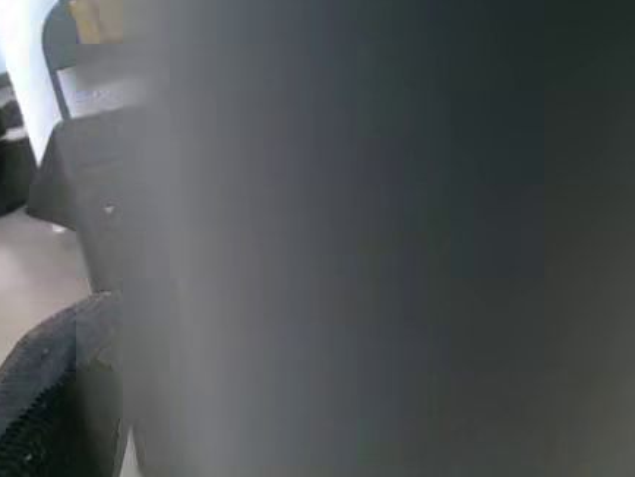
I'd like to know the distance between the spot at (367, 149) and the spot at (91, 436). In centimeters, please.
My estimate is 5 cm.

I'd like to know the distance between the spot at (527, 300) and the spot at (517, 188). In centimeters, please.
My estimate is 1 cm.

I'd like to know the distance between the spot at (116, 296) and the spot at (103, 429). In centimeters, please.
My estimate is 2 cm.

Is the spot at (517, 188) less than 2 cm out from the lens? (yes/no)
no

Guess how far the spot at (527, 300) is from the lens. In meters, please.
0.05 m or so.

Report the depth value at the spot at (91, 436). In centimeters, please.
That's 7 cm.

